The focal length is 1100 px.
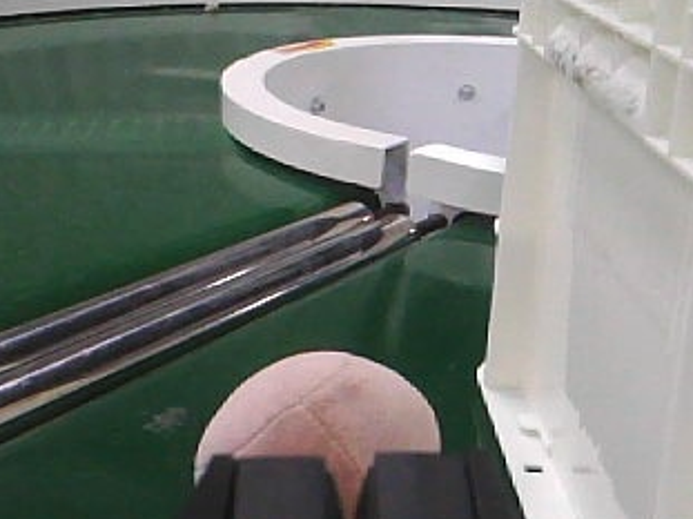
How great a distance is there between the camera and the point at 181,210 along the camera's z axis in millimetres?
780

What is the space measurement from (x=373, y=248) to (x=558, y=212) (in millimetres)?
266

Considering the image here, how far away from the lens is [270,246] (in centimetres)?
71.6

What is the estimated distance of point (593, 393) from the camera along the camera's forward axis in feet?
1.38

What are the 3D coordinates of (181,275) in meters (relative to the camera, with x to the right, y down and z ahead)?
(-0.099, 0.009, 0.663)

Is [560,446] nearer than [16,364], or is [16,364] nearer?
[560,446]

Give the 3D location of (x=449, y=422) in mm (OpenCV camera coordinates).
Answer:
(47, 75, 510)

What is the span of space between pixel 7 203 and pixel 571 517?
50.8 centimetres

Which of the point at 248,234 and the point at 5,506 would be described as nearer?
the point at 5,506

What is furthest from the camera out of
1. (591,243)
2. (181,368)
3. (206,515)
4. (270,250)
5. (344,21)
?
(344,21)

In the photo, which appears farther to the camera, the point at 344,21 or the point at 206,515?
the point at 344,21

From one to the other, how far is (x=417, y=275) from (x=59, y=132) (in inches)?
17.03

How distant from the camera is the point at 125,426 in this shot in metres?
0.50

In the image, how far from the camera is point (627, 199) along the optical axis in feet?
1.19

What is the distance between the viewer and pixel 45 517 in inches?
17.03

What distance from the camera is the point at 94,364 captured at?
561mm

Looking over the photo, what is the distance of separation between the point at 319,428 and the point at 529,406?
0.16m

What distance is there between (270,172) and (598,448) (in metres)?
0.49

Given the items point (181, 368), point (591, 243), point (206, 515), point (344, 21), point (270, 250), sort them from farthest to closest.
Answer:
point (344, 21), point (270, 250), point (181, 368), point (591, 243), point (206, 515)

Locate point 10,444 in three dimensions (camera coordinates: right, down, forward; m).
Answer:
(-0.147, 0.081, 0.485)

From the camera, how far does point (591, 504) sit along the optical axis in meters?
0.41

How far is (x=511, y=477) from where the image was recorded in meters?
0.46

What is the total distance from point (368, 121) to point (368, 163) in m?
0.47
